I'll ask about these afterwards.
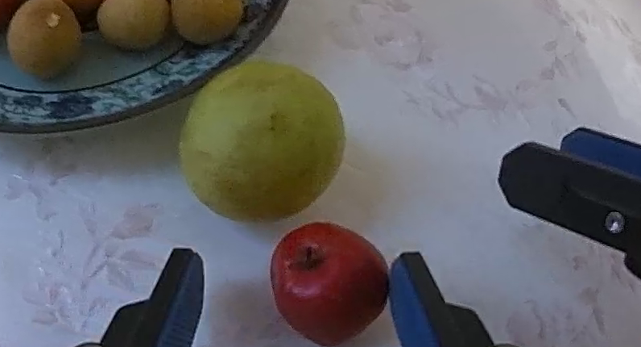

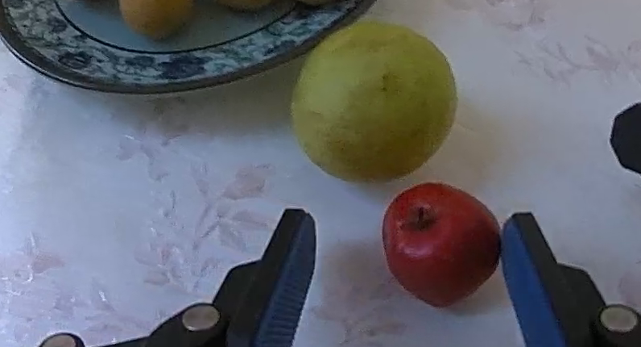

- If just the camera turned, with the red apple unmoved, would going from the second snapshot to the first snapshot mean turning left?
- no
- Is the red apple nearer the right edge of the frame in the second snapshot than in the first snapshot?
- yes
